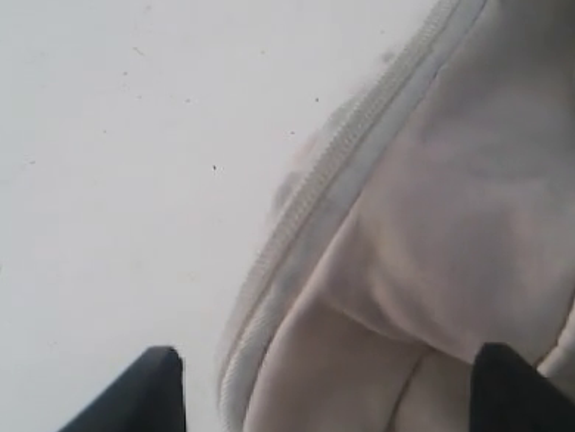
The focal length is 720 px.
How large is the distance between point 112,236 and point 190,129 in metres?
0.080

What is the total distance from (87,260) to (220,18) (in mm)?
181

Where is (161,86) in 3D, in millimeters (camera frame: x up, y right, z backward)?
(85, -82, -476)

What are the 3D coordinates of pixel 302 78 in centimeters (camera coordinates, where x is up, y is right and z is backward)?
(8.1, 0.9, -42.6)

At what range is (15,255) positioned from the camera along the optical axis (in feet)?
1.500

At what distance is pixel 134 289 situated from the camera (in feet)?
1.328

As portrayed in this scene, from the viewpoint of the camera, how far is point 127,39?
0.515 metres

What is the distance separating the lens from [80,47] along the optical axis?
0.534 metres

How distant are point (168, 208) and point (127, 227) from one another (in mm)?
28

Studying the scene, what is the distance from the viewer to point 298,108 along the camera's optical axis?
0.417 meters

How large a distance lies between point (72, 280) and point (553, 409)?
0.369m

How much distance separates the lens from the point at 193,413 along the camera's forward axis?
35.2 cm

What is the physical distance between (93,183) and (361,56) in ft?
0.604

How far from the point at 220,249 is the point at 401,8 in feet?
0.575

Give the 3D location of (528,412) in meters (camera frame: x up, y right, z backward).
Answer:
(-0.026, 0.031, -0.094)

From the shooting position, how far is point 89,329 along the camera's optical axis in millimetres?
405

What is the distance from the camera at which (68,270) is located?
433 millimetres

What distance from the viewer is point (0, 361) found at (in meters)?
0.420
